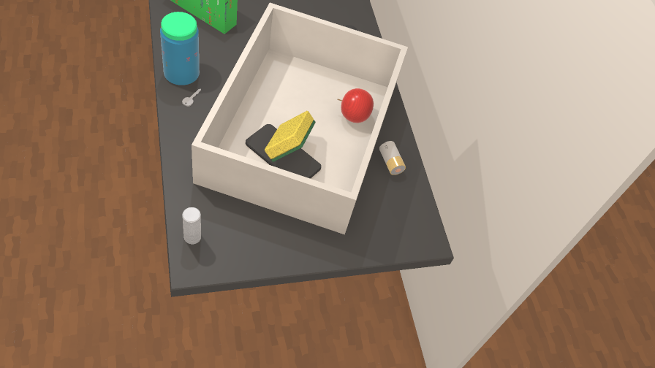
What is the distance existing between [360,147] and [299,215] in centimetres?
21.5

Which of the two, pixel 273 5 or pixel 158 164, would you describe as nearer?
pixel 273 5

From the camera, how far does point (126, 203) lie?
2274mm

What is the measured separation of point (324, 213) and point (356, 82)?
1.233ft

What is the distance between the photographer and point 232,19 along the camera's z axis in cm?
148.4

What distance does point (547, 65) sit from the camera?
130.0 centimetres

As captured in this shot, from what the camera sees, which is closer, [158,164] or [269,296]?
[269,296]

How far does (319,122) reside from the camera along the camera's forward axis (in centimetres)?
138.8

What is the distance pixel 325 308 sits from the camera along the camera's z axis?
2.164 meters

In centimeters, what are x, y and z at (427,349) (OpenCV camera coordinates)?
(30.8, 51.0, 208.1)

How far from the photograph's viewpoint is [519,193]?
1446mm

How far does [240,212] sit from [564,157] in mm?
616

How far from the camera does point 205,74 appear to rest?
1.420 meters

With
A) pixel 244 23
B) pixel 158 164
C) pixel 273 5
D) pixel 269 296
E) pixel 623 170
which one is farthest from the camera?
pixel 158 164

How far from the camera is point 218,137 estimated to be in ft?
4.253

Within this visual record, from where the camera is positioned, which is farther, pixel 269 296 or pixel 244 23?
pixel 269 296

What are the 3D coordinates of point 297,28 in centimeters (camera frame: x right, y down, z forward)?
(-6.2, -32.6, 141.2)

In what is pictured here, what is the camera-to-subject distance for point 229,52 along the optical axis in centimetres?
146.6

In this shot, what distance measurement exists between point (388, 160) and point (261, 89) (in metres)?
0.312

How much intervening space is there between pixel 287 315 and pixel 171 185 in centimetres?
98.1

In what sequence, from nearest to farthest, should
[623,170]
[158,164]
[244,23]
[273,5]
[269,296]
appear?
[623,170], [273,5], [244,23], [269,296], [158,164]

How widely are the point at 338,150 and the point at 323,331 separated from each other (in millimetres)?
931

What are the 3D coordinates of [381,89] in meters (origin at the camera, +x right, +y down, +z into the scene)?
(0.118, -0.205, 1.464)
